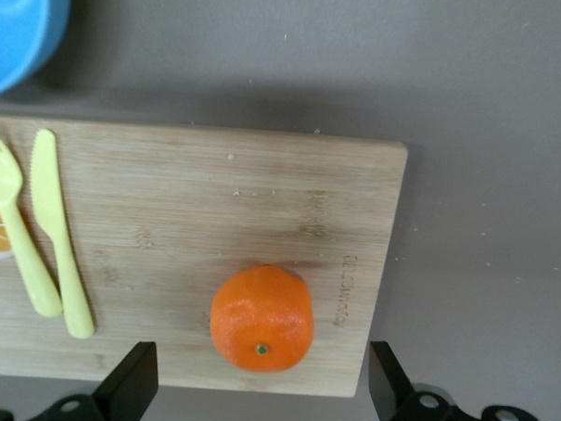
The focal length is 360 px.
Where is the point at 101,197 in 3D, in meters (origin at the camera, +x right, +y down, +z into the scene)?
(-0.125, -0.009, 0.252)

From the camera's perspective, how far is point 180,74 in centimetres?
23.0

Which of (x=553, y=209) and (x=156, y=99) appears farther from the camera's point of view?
(x=553, y=209)

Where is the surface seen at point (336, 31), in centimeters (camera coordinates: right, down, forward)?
(3.4, -10.9, 21.7)

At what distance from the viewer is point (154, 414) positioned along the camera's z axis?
36.6 centimetres

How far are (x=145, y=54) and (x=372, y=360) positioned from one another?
0.215 metres

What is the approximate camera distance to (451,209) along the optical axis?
26.4 centimetres

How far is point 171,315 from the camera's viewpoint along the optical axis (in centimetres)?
29.5

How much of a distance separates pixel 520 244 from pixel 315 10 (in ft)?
0.753

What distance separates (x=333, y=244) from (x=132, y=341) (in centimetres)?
19.3

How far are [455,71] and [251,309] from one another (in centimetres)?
19.8

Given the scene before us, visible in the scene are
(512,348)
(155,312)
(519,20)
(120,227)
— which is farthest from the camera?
(512,348)

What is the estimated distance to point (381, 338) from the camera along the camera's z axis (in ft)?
1.040

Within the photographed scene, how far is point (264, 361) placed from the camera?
23.7 centimetres

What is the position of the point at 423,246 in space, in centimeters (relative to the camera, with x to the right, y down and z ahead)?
(11.1, 2.8, 27.8)

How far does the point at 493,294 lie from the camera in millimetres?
295

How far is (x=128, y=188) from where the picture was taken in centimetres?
24.9

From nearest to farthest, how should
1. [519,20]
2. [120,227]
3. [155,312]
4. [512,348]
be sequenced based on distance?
[519,20]
[120,227]
[155,312]
[512,348]

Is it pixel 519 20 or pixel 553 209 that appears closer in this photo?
pixel 519 20

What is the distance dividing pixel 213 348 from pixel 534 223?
276mm

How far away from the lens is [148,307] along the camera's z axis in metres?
0.292

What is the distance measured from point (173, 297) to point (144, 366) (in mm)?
153
